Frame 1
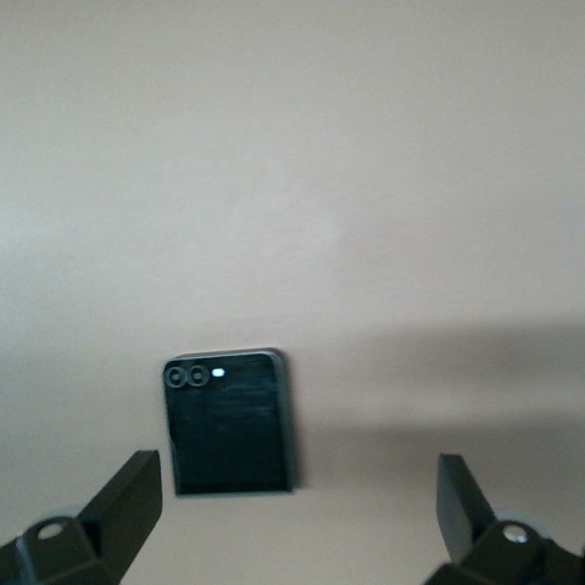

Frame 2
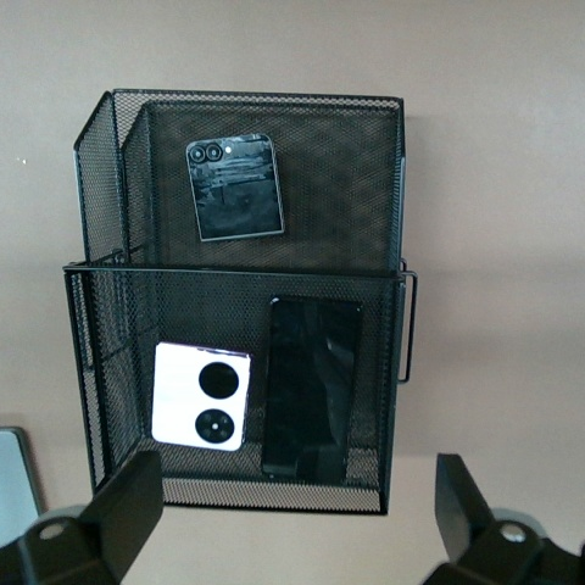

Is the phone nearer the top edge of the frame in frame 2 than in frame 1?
yes

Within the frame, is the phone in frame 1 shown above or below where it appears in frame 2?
below

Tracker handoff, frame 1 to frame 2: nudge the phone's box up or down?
up

